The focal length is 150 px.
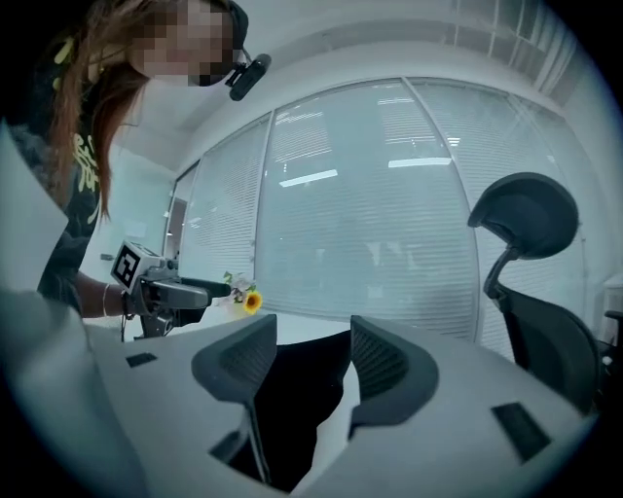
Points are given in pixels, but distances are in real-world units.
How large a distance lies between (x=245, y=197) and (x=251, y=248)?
36.6 centimetres

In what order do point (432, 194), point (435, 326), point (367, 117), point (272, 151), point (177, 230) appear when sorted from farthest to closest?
point (177, 230), point (272, 151), point (367, 117), point (432, 194), point (435, 326)

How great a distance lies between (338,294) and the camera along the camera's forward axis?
61.2 cm

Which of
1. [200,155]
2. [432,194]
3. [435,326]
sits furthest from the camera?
[200,155]

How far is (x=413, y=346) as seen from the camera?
0.054 metres

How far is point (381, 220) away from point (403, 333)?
1.946ft

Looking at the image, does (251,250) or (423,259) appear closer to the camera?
(423,259)

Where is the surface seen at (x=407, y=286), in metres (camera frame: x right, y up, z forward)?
(0.375, -0.166, 0.511)

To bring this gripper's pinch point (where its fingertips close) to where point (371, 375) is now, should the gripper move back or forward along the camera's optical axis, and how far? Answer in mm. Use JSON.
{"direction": "back", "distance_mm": 34}

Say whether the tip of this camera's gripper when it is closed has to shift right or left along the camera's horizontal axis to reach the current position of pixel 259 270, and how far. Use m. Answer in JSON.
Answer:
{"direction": "left", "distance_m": 0.288}

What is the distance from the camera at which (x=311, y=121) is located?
2.694ft

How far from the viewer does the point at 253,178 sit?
915 millimetres

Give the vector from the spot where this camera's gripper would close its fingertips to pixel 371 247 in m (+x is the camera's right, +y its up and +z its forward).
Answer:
(0.254, 0.041, 0.484)

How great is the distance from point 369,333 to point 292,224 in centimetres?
69.5

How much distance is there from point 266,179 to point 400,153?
77.7cm

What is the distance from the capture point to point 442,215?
48.4 cm

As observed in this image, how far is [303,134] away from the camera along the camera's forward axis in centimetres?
82.0

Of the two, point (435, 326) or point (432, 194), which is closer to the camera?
point (435, 326)

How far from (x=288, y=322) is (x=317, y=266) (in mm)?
277

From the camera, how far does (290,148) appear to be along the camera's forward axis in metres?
0.836

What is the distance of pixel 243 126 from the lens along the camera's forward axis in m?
1.133

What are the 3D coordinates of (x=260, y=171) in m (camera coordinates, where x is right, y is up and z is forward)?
(-0.349, 0.489, 0.890)

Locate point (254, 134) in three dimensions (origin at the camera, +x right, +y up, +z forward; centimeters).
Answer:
(-50.0, 94.7, 103.7)

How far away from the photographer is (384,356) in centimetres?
6.5

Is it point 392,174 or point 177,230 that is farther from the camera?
point 177,230

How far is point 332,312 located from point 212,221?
1.093m

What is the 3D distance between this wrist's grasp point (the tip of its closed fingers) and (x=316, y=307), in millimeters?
579
